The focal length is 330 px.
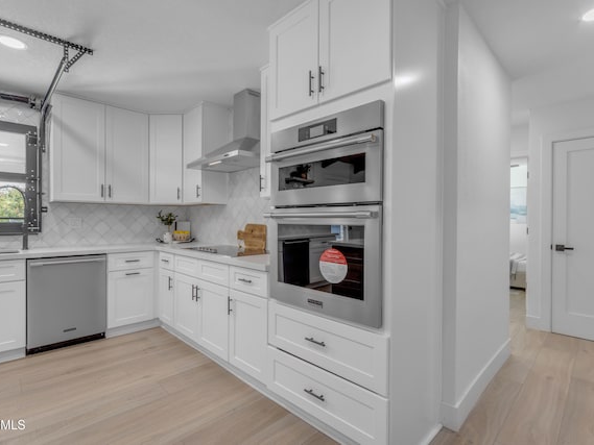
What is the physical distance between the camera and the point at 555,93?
318 centimetres

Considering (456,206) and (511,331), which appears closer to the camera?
(456,206)

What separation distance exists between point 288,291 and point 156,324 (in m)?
2.33

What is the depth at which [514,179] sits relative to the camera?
6126mm

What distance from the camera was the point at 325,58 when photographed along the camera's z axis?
1.73 meters

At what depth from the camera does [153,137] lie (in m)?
3.73

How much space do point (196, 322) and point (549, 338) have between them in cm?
348

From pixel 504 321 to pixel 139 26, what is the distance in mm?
3548

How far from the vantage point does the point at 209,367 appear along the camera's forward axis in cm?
262

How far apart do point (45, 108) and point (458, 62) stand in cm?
358

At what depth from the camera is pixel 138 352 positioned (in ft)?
9.39

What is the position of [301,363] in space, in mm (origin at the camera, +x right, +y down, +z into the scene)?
(21, 799, 1848)

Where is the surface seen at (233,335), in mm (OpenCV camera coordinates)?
(-479, 842, 2415)

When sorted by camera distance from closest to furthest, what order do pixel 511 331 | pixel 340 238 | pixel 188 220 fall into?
pixel 340 238
pixel 511 331
pixel 188 220

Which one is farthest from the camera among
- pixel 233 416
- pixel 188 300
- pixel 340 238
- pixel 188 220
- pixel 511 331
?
pixel 188 220

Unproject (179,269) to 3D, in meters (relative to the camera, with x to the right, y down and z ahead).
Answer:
(-1.14, 0.45, 3.10)

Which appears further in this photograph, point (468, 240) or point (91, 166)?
point (91, 166)

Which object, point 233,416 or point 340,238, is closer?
point 340,238

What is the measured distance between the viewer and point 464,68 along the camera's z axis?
1967mm

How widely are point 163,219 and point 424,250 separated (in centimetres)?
332

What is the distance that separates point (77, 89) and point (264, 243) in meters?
2.32

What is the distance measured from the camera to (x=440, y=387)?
1.94m

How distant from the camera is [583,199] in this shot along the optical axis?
3.34 metres
